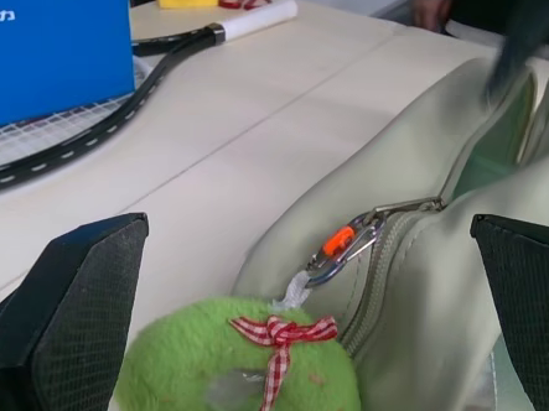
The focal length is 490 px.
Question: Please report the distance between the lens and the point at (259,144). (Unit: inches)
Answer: 18.2 inches, roughly.

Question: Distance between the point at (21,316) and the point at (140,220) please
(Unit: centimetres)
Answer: Approximately 3.4 centimetres.

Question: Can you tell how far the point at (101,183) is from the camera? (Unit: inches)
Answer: The point at (101,183) sits about 16.0 inches away.

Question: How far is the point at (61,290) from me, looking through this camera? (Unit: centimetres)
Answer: Approximately 6.6 centimetres.

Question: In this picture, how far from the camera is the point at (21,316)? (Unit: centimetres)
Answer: Close to 6.3 centimetres.

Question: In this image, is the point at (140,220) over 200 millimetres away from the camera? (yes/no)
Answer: No

